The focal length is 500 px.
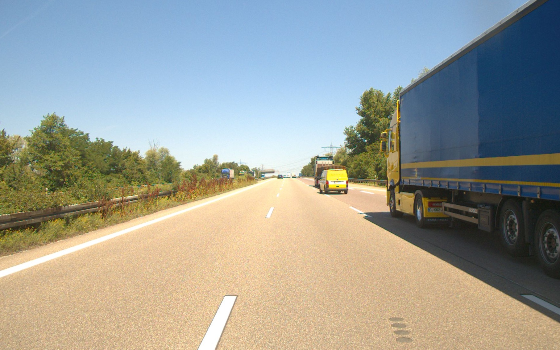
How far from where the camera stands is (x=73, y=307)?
19.5ft

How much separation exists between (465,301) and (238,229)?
29.2 feet

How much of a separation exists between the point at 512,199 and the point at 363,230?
4366mm

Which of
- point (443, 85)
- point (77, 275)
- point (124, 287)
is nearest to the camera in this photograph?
point (124, 287)

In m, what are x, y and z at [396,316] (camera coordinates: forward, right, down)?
(5.26, 1.23, 1.43)

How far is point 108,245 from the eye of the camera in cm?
1118

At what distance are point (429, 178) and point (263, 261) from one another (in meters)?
6.37

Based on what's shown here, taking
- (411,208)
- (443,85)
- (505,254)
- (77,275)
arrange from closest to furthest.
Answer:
(77,275)
(505,254)
(443,85)
(411,208)

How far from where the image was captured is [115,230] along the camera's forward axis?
14.4m

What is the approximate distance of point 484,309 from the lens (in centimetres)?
551

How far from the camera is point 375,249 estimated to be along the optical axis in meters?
10.0

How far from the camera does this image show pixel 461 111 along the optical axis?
10.9 meters

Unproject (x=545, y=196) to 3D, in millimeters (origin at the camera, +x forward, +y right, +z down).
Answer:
(8639, 4655, 361)

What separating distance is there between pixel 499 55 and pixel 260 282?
5836mm

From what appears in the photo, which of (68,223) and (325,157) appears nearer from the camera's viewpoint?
(68,223)

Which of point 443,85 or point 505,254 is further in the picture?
point 443,85

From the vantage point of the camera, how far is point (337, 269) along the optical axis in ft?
26.6

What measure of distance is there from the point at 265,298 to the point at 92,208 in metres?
11.3

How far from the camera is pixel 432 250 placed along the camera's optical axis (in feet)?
32.0

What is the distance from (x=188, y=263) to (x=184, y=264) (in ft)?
0.26

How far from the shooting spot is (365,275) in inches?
291

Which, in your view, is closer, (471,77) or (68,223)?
(471,77)

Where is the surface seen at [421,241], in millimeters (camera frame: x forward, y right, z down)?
(11001, 3143, 1407)
